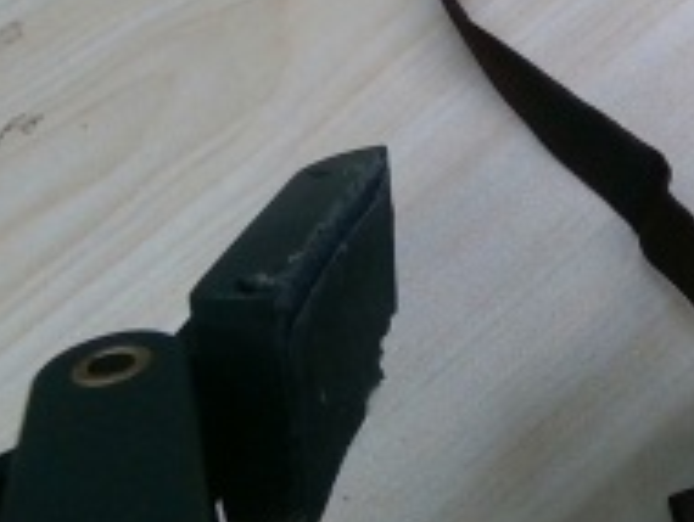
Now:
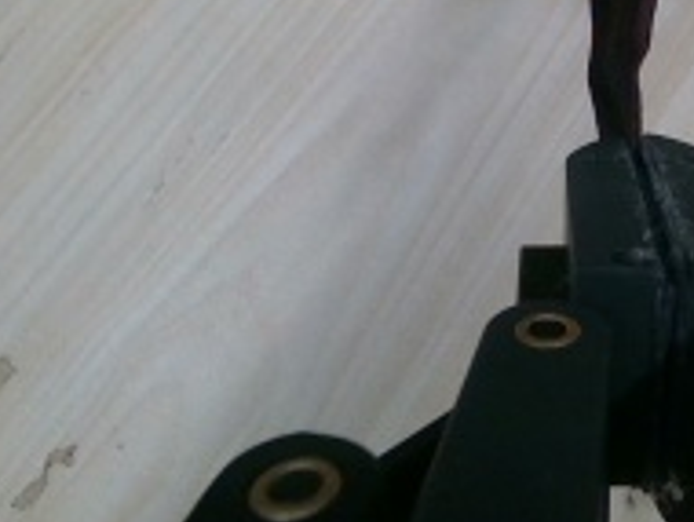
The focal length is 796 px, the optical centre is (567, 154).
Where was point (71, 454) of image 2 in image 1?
[34, 123]
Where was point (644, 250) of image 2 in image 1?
on the gripper
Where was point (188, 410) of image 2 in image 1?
[168, 106]
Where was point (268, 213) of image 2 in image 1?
out of view
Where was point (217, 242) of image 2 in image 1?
out of view
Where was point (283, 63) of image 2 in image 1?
out of view
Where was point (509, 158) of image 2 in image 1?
out of view
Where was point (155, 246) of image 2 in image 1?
out of view
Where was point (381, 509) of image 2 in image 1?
on the gripper
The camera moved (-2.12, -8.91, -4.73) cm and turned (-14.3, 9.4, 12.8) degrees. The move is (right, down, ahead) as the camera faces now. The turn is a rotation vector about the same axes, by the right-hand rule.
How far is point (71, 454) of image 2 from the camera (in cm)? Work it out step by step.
In image 1: (34, 123)
Lens distortion: small
Without the rotation = (34, 123) rotated by (14.3, -9.4, -12.8) degrees = (-213, 58)
Shift in y = 58 - 454 = -396 px
Pixels from centre = 58 - 154 = -96 px
Depth = (focal length * move down - pixels from centre * move ahead) / shift = (796 * (-8.91) - (-96) * (-4.73)) / (-396) = (-7092.36 - 454.08) / (-396) = -7546.44 / (-396) = 19.1 cm
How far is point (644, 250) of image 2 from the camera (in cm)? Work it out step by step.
In image 1: it moves with the camera, so can't triangulate
Depth ~ 8.4 cm
